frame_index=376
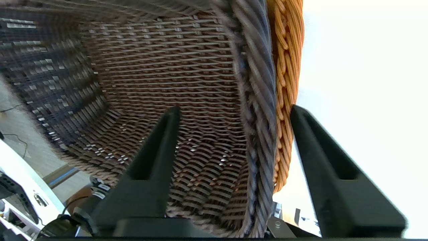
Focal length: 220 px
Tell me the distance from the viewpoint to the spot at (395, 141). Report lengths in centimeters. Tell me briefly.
Roughly 24.2 centimetres.
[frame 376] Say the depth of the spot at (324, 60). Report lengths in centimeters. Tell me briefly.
Roughly 23.3 centimetres from the viewpoint.
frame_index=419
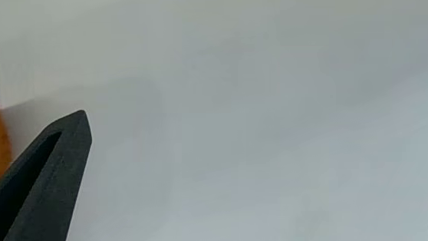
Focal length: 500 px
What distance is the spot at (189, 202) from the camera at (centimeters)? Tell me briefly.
Depth: 36.7 centimetres.
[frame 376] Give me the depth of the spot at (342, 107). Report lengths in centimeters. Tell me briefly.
Close to 24.6 centimetres.
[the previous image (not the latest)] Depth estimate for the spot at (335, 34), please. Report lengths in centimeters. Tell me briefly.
The camera is 21.7 centimetres from the spot at (335, 34).
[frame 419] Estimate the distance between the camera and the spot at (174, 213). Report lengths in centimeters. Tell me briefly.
I'd estimate 36.3 centimetres.
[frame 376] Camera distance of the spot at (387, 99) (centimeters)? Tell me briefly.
22.7 centimetres or so.
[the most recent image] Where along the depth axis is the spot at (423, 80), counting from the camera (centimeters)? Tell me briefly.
About 41.0 centimetres from the camera.
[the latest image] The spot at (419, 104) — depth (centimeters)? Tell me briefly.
Its depth is about 39.8 centimetres.
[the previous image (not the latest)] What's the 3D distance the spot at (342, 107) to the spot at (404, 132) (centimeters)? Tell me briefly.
They're about 7.5 centimetres apart.
